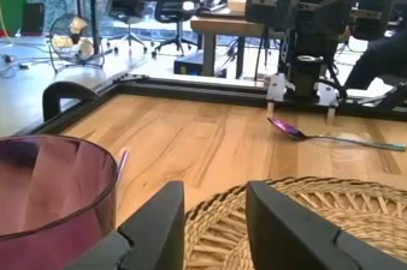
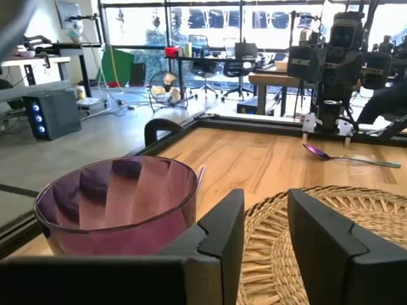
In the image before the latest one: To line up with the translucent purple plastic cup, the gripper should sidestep left.
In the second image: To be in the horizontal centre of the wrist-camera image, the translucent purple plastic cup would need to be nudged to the right.
